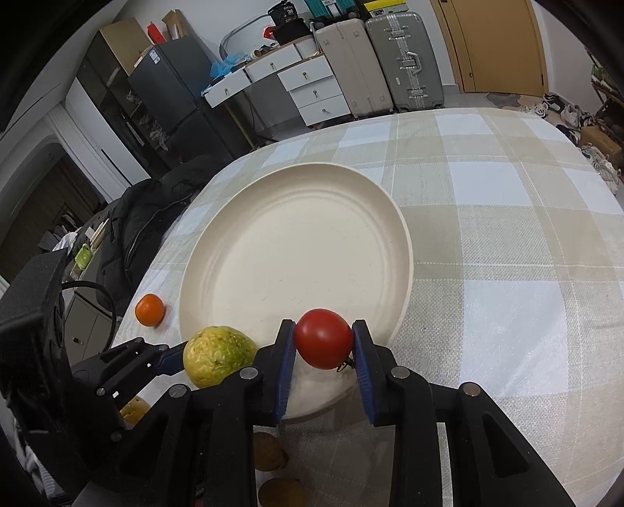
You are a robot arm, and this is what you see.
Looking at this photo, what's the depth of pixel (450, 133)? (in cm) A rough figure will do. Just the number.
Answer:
27
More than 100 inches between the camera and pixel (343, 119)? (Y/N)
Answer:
N
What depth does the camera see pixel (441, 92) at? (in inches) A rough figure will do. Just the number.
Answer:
51
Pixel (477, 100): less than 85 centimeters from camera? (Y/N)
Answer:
N
